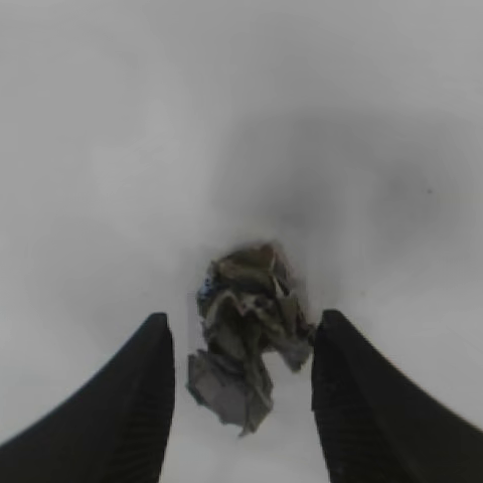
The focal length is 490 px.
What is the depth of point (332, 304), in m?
0.14
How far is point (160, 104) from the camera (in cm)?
11.9
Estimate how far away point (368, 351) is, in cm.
9.6
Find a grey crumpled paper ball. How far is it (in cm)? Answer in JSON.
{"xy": [244, 343], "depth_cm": 11.6}
